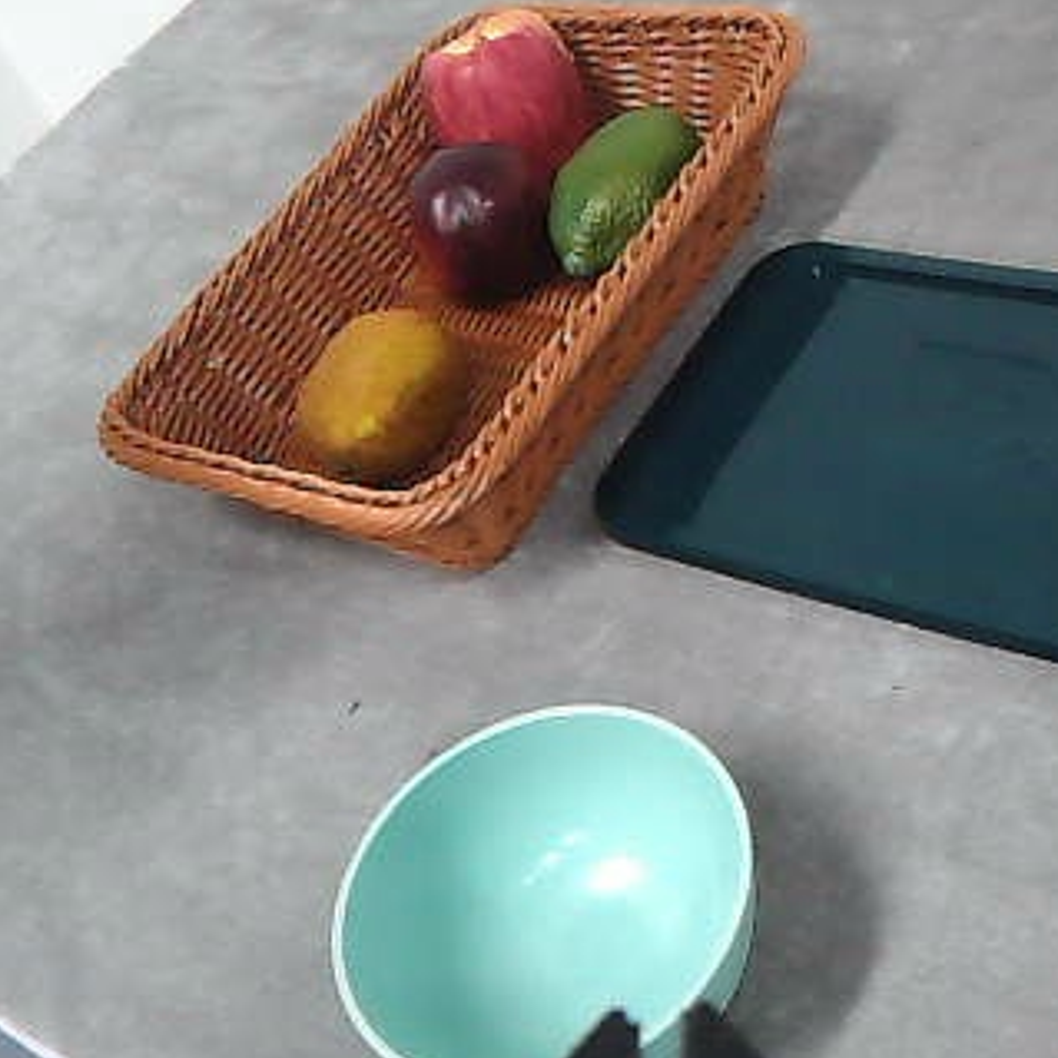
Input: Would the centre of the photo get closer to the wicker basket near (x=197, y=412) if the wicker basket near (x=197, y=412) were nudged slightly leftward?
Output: no
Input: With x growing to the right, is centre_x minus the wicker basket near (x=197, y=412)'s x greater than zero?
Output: yes
